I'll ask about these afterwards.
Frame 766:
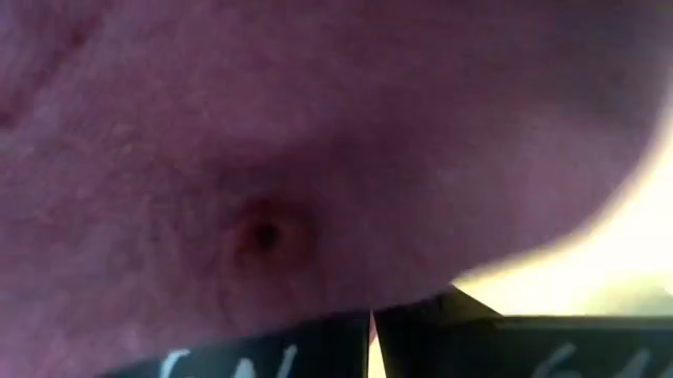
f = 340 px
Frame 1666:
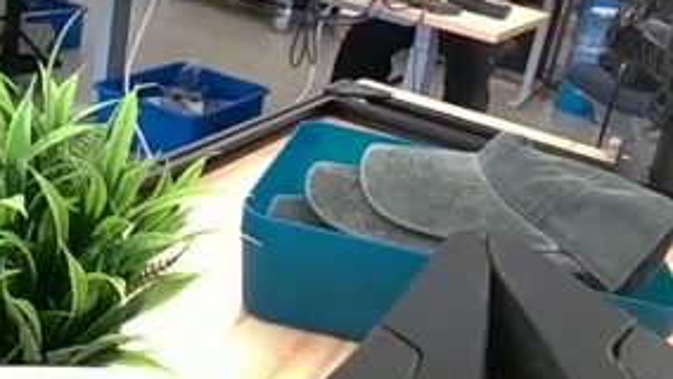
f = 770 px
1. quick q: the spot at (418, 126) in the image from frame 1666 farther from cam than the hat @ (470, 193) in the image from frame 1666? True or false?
True
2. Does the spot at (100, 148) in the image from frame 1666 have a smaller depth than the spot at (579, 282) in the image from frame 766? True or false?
False
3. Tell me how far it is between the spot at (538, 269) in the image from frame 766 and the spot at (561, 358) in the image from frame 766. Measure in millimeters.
134
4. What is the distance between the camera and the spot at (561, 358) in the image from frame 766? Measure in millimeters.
36
